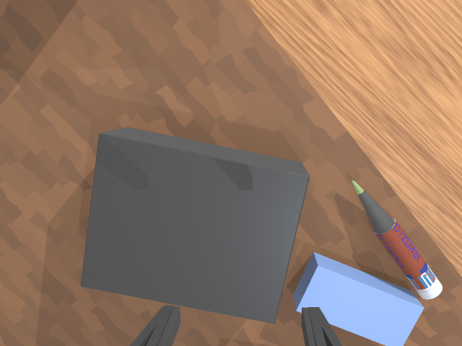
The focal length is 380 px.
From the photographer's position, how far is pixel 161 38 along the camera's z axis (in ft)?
0.805

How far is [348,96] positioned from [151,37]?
0.131 metres

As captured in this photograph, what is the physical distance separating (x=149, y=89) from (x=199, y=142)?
0.047 m

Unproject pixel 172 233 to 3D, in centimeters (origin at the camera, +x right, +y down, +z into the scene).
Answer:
(-3.3, 3.5, 22.1)

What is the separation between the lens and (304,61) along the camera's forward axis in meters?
0.243

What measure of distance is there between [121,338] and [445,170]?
0.261m

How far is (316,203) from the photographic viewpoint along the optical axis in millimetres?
258

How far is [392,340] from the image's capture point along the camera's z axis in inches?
9.81

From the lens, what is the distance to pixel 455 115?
24.1 centimetres

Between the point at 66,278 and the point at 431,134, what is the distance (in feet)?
0.895

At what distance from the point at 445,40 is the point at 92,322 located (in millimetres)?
312

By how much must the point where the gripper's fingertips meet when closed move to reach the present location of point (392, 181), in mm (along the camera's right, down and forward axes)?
(106, -47, 109)

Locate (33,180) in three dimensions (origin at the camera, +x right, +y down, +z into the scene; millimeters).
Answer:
(-135, 5, 271)

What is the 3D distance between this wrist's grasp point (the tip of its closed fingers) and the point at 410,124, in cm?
17.5

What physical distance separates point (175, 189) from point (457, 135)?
18.6cm

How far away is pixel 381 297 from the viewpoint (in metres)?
0.244

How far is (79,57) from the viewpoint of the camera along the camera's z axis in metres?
0.252

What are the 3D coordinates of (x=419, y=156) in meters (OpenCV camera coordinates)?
(0.127, -0.011, 0.248)

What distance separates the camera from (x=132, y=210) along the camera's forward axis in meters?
0.220

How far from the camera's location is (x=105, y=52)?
250mm
